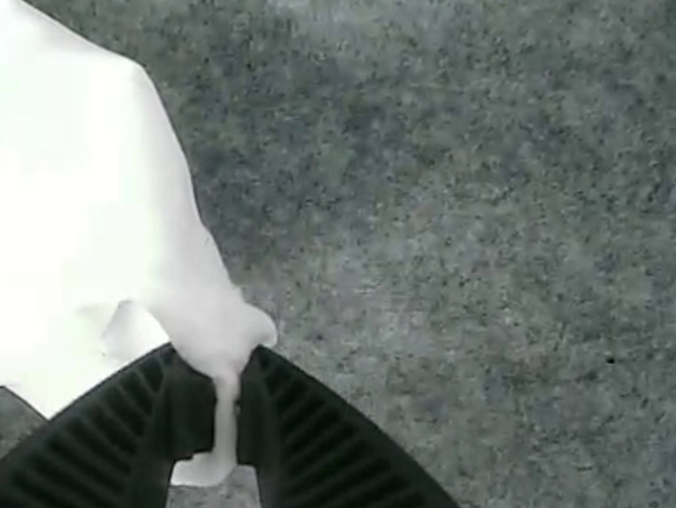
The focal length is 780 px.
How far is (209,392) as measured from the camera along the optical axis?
0.123 metres

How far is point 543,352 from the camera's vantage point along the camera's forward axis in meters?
0.198

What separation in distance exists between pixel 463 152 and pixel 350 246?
3.4cm

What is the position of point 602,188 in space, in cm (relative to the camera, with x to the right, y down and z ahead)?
(6.1, -1.5, 18.7)

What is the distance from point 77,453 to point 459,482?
129 millimetres

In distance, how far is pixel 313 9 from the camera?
0.170m

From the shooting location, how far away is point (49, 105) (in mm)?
149

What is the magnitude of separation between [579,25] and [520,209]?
0.043 metres

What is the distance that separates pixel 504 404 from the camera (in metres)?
0.201

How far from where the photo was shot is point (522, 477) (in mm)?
207

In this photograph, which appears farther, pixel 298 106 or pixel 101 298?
pixel 298 106

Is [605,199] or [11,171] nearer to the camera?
[11,171]

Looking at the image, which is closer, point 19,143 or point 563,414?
point 19,143

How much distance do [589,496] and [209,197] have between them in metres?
0.125

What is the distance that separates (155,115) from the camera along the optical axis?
0.148m

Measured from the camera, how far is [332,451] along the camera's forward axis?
104 millimetres

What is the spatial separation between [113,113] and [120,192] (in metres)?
0.015

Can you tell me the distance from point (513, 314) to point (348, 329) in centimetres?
4.0

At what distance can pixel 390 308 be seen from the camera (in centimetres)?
19.1

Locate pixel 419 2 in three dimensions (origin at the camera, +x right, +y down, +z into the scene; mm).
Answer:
(18, -55, 172)

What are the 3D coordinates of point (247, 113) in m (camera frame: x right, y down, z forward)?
(-0.020, -0.031, 0.174)

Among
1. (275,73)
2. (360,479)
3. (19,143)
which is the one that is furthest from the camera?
(275,73)

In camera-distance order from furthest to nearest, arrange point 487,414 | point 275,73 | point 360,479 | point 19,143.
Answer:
point 487,414
point 275,73
point 19,143
point 360,479
